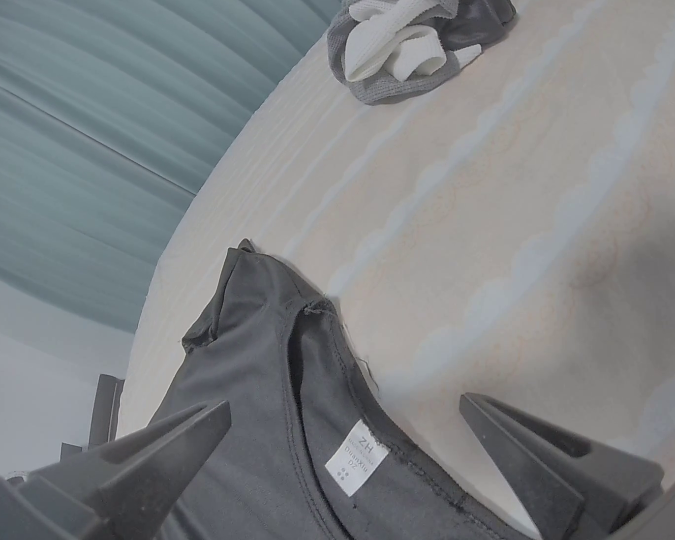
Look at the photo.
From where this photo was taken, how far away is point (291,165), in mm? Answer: 307
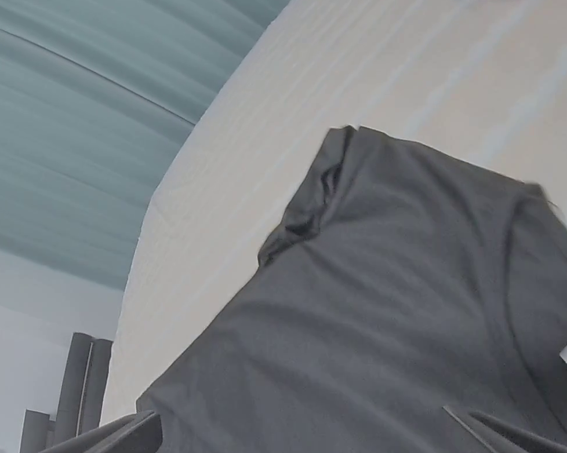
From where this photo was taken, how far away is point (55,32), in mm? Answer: 1083
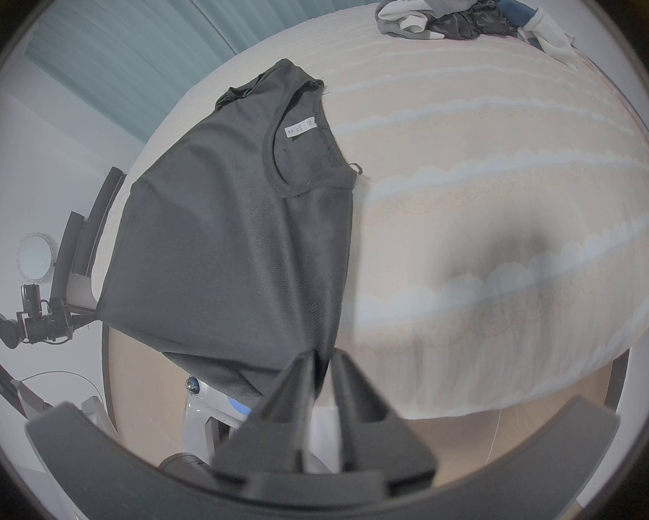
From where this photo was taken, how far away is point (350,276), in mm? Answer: 106
